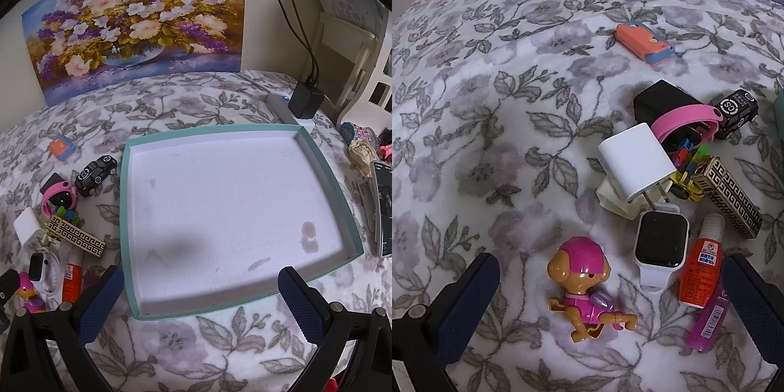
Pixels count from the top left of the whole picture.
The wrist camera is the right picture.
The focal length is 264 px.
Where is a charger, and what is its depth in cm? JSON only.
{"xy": [638, 160], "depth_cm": 17.6}
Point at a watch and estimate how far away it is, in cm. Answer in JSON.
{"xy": [660, 244], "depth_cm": 16.3}
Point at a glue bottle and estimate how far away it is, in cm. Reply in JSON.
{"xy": [701, 269], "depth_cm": 17.8}
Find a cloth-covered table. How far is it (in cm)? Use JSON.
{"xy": [447, 151], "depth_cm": 25.2}
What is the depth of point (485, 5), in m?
0.378
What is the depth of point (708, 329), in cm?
16.7
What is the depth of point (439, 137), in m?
0.261
